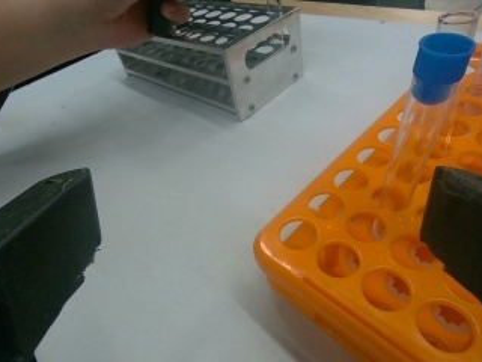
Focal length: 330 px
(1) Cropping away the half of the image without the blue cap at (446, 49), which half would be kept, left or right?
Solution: right
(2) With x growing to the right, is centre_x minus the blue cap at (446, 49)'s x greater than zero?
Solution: no
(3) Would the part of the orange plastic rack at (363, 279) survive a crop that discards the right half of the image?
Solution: no
